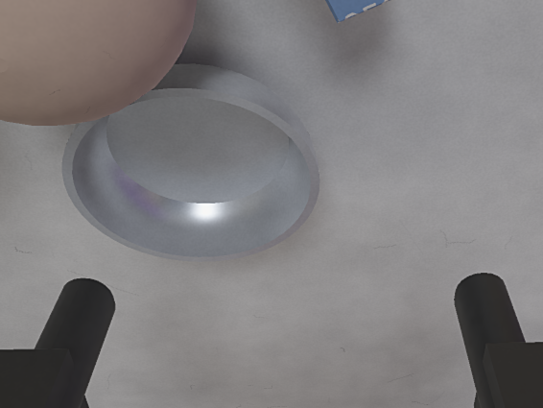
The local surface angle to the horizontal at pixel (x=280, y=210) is 76 degrees.
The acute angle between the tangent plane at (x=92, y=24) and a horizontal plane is 36 degrees.
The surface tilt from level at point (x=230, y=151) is 0 degrees.
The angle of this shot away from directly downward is 49 degrees.
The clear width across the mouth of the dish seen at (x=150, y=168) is 3 inches.
